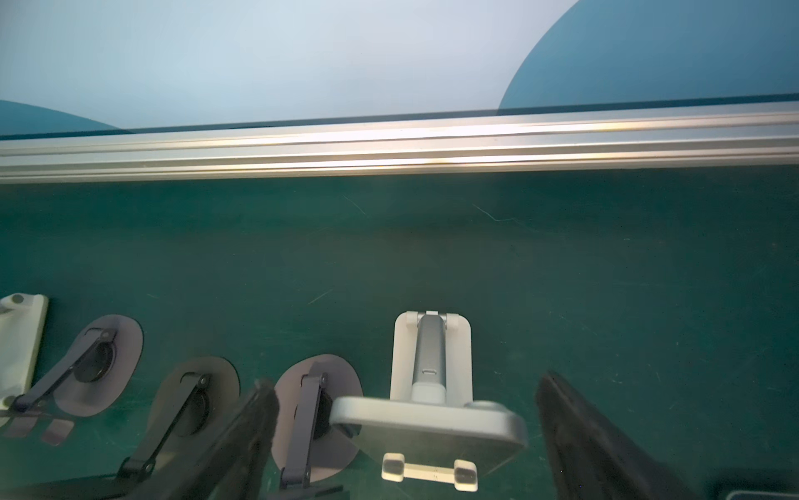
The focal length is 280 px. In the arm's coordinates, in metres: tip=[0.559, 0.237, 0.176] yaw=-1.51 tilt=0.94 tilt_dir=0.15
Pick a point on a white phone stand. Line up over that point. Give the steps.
White phone stand: pixel (430, 347)
Going straight down, the gripper lands at: (400, 390)
Offset right in the picture ≈ 0.009 m
Offset up in the picture ≈ 0.022 m
Picture right, in the arm's axes = (cos(yaw), sin(yaw)) = (cos(-1.51), sin(-1.51)) = (0.061, -0.998)
Picture up, in the arm's axes = (-sin(yaw), cos(yaw)) = (0.998, 0.061)
Move = offset right · picture right + offset up · picture up = 0.009 · (0.061, -0.998) + 0.022 · (0.998, 0.061) = (0.023, -0.008) m
Target = tip + move = (0.559, 0.237) + (0.023, -0.008) = (0.582, 0.229) m
Length of the move = √(0.023² + (-0.008)²) = 0.024 m
Lined up before the move (within 0.02 m)? 0.024 ≥ 0.02, so no
